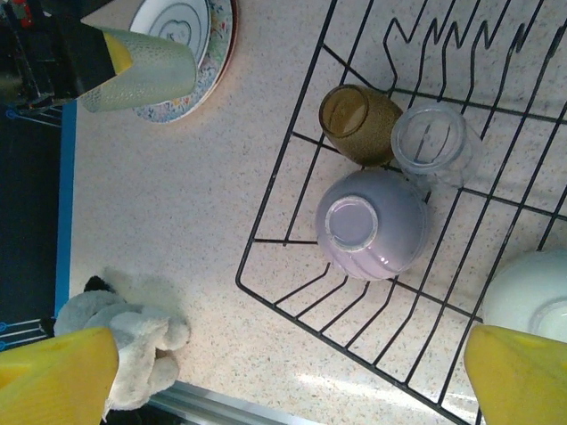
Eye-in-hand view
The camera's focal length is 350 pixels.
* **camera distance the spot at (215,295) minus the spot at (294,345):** 74 millimeters
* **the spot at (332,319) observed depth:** 376 millimeters
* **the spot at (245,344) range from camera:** 478 millimeters
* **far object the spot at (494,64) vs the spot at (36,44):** the spot at (494,64)
